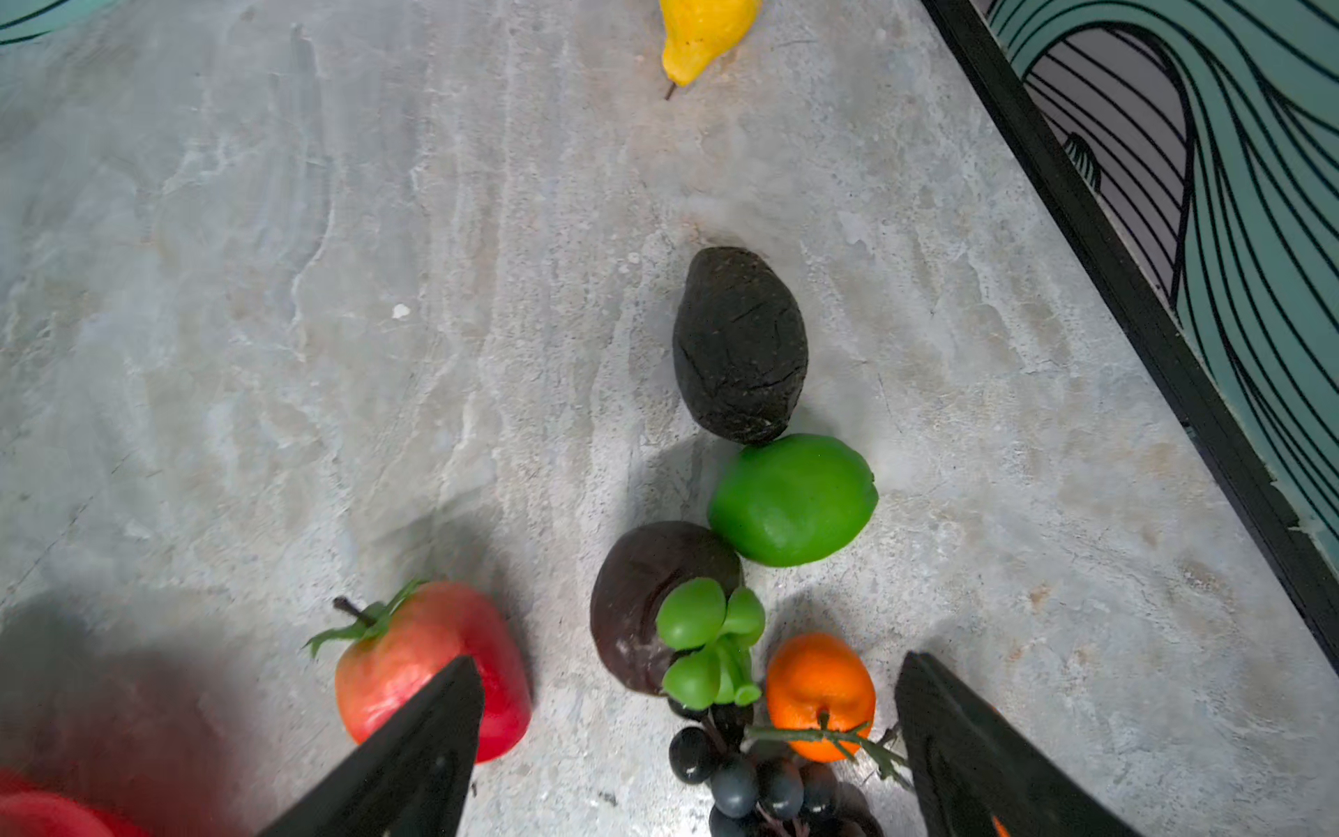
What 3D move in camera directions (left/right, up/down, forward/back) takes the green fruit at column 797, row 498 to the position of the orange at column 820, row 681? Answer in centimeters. right by 1.0, down by 6.6, forward by 0.6
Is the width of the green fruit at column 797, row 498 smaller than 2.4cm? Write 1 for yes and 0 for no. 0
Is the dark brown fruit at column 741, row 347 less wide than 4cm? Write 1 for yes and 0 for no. 0
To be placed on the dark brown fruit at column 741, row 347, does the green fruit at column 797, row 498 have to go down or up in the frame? up
